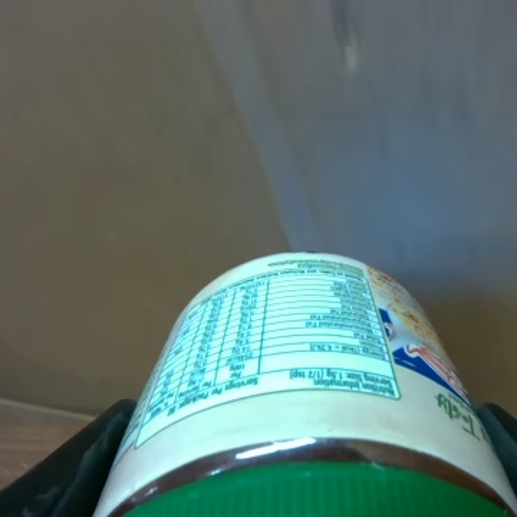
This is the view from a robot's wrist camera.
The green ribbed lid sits 38 mm from the gripper's fingertips.
